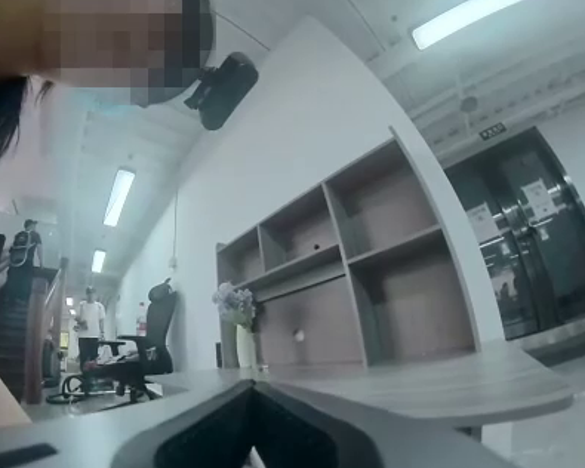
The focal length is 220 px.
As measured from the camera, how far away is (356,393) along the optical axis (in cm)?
28.9

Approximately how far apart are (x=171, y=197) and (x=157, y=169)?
0.48m

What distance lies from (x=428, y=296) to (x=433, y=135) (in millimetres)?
3109

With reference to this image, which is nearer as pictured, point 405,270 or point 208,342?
point 405,270

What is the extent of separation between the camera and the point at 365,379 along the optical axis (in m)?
0.36

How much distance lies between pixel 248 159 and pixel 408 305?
48.05 inches

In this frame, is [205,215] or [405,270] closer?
[405,270]

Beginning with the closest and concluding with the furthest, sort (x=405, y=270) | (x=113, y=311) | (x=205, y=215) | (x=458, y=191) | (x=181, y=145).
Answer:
(x=405, y=270) < (x=205, y=215) < (x=181, y=145) < (x=458, y=191) < (x=113, y=311)

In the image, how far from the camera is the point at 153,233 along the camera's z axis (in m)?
2.65

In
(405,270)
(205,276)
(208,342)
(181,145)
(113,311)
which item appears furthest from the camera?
(113,311)

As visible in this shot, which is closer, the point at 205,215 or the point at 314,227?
the point at 314,227

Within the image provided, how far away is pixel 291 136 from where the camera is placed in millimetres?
1164

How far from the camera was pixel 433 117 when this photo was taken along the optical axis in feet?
7.68

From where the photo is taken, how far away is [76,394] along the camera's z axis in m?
1.33

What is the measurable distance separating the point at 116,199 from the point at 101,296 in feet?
10.08

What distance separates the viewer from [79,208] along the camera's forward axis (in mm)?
2472

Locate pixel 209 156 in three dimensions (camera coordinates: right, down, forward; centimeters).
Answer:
(-70.8, -70.1, 187.1)

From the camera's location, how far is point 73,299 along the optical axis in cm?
358.6

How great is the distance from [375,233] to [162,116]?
234.1 centimetres

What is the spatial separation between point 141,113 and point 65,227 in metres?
2.38

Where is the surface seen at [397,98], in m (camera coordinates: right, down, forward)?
(1.145, -1.488, 2.240)

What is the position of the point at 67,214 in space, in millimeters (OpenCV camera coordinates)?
(-3213, -448, 2343)

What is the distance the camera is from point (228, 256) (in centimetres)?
108.2
